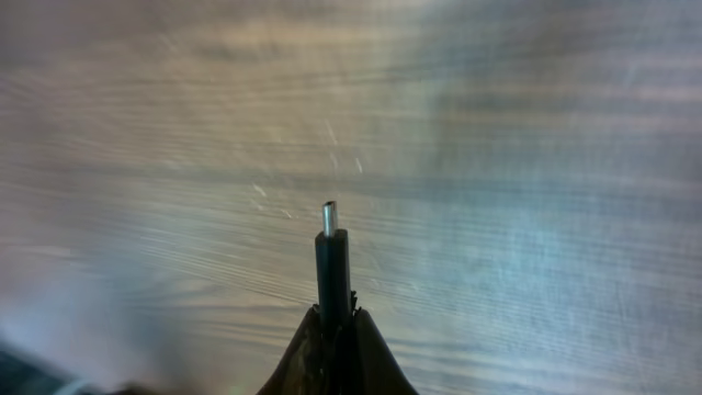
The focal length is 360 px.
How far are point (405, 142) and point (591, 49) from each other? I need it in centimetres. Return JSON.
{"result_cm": 7.1}
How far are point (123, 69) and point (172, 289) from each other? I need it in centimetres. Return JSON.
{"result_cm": 18.1}
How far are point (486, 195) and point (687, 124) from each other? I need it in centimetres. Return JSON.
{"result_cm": 6.5}
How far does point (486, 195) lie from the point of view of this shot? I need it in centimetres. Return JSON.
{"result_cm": 14.8}
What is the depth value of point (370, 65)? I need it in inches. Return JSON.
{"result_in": 5.7}
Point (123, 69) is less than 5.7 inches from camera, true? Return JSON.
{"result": false}
